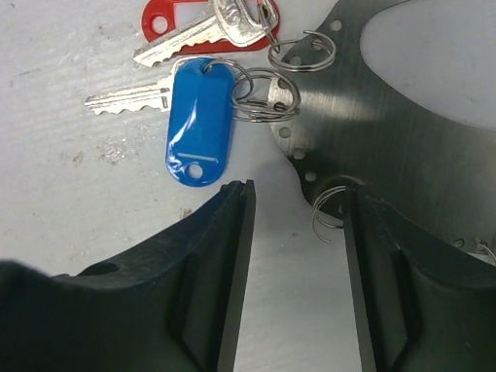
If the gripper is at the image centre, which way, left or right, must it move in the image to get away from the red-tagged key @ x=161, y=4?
right

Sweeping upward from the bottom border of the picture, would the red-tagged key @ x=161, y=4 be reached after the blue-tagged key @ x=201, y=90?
yes

